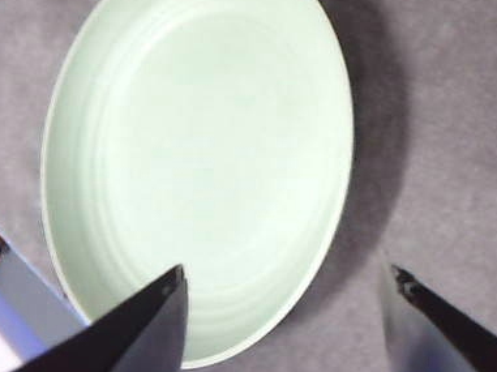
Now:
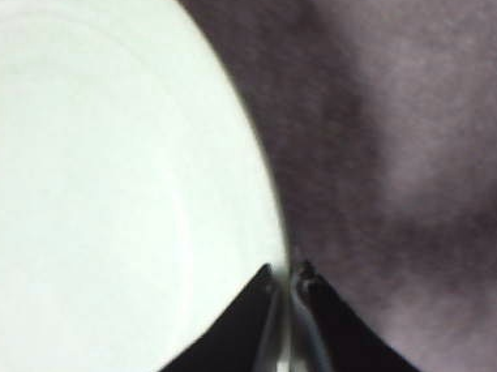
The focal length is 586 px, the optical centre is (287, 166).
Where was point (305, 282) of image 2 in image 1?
on the gripper
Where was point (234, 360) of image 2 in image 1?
on the gripper
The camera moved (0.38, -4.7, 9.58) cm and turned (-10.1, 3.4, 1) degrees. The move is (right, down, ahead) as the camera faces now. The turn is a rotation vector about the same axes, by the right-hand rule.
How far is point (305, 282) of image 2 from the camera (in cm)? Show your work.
In image 1: it moves with the camera, so can't triangulate
Depth by eye ≈ 11.8 cm
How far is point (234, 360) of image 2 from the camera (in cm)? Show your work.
In image 1: it moves with the camera, so can't triangulate
Depth by eye ≈ 8.8 cm
